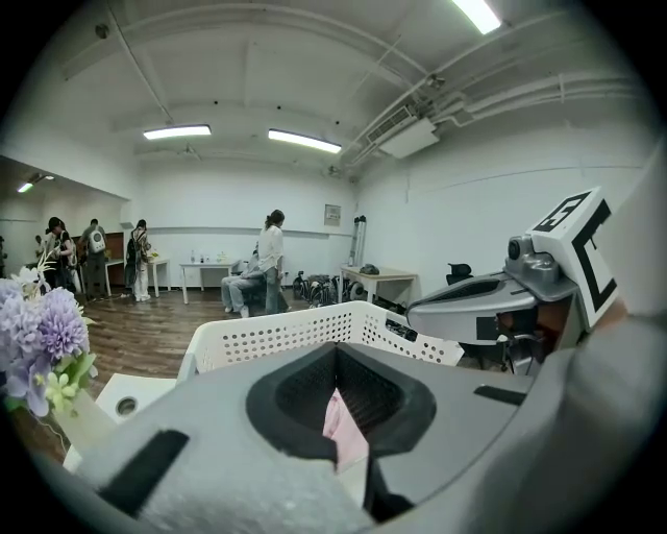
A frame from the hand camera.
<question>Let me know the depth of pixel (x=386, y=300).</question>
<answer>approximately 3255 millimeters</answer>
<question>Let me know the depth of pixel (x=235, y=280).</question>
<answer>approximately 2102 millimeters</answer>
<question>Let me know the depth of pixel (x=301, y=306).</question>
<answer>approximately 2855 millimeters</answer>
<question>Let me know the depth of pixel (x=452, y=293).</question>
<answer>approximately 129 millimeters</answer>
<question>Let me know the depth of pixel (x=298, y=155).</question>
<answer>approximately 3197 millimeters</answer>
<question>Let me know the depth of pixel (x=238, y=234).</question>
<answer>approximately 3291 millimeters</answer>
